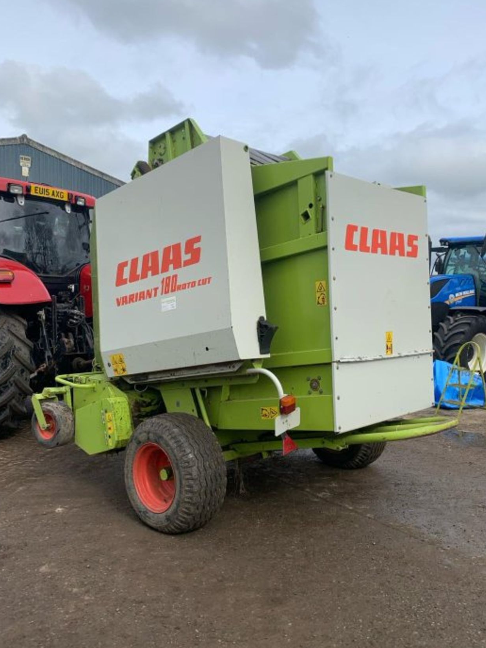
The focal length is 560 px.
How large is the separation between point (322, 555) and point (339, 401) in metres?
0.81

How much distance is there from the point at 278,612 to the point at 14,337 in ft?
11.9

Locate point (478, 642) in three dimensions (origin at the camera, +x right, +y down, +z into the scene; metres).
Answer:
(0.92, 1.24, 2.13)

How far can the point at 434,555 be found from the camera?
113 inches

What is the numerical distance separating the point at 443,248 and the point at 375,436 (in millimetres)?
7964

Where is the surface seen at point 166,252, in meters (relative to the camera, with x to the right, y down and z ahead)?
(-0.45, -0.42, 3.29)

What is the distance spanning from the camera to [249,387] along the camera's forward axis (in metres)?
3.22

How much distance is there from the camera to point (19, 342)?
505cm

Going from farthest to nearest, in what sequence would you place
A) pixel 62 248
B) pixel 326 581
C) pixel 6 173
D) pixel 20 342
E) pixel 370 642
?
pixel 6 173 > pixel 62 248 > pixel 20 342 > pixel 326 581 > pixel 370 642

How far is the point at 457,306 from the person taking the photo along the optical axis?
9.18 m

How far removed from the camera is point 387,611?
236 centimetres

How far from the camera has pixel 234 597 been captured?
8.30 ft

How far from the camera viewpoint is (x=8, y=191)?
579 centimetres

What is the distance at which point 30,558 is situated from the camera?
294 centimetres

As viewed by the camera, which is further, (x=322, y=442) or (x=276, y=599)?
(x=322, y=442)

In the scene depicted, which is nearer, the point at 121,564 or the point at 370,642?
the point at 370,642

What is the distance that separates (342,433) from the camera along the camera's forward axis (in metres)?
3.28

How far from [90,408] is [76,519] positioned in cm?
74

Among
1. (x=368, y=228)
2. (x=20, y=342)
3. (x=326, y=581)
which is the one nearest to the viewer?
(x=326, y=581)

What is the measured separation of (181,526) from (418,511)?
1.53 meters

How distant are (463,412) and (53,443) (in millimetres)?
4740

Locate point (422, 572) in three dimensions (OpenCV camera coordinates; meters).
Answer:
(0.88, 1.22, 2.69)

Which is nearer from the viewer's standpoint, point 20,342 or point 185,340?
point 185,340
